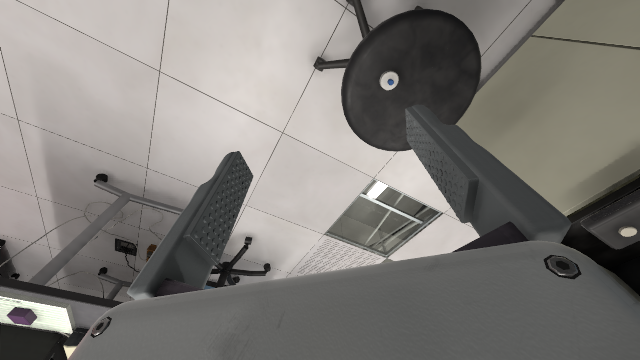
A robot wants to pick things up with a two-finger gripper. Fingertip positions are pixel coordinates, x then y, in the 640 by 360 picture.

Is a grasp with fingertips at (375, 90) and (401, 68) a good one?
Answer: Yes

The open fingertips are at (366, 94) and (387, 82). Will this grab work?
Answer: No

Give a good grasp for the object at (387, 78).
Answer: [[378, 91], [398, 69]]

